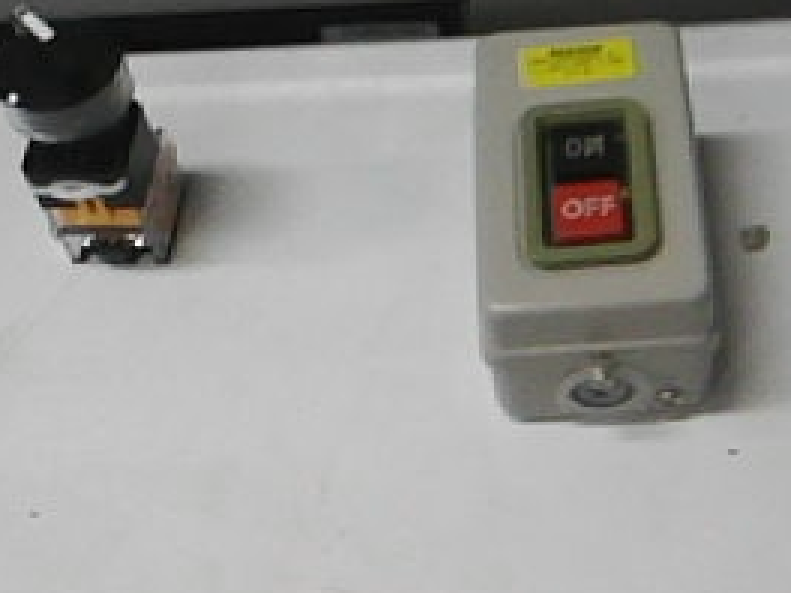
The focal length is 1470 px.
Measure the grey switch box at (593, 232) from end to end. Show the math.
True size ≈ 10.7 cm
Edge pixels: (582, 27), (604, 419)
Apparent size = √((604 − 582)² + (419 − 27)²) = 393 px
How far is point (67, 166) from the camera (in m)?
0.394
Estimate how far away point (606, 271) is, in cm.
35.5
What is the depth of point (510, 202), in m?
0.370
